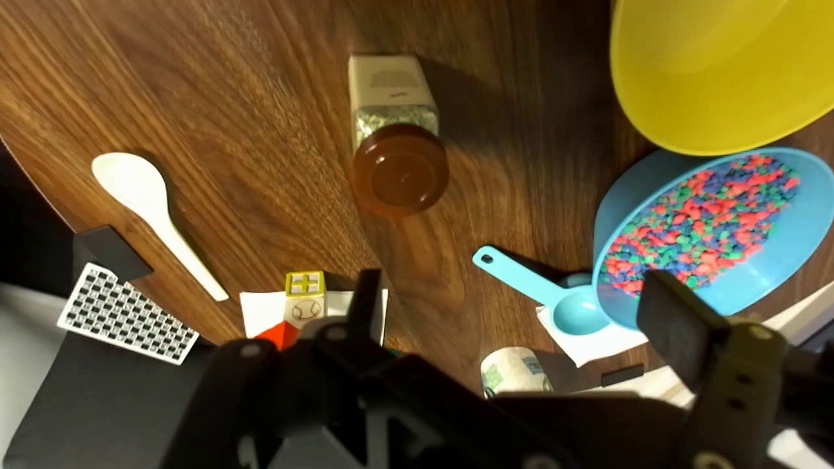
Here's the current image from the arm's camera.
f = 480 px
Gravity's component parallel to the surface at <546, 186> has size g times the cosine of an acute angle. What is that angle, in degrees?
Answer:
90
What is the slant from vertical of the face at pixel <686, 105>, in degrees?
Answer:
17
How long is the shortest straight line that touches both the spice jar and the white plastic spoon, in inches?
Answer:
5.5
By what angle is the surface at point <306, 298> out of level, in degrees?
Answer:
89
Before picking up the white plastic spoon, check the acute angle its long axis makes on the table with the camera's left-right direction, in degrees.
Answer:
71
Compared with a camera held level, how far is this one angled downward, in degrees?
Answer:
50
